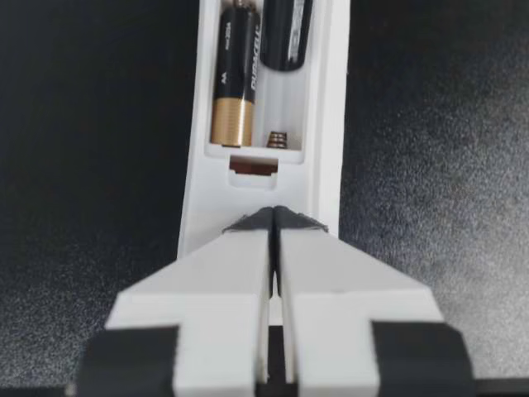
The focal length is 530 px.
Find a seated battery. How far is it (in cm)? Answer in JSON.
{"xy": [233, 83], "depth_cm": 18.7}
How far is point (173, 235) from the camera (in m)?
0.227
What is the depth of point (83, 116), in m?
0.226
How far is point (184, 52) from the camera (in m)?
0.225
